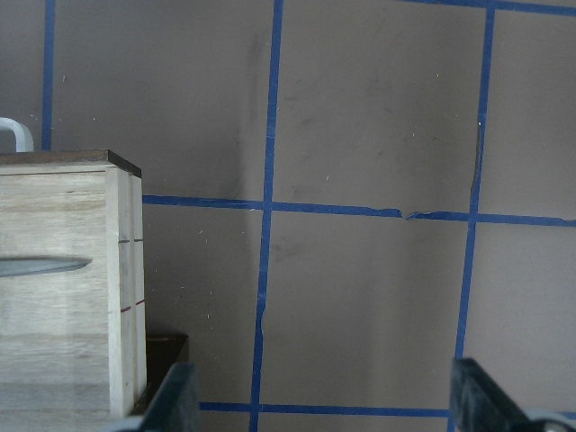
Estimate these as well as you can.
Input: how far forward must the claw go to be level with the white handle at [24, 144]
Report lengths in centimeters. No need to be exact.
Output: approximately 17 cm
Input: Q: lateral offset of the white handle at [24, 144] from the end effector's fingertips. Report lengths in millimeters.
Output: left 219 mm
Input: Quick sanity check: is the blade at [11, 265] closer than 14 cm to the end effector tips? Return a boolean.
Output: false
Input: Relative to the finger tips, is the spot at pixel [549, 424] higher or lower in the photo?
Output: lower
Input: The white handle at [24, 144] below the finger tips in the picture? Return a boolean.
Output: false
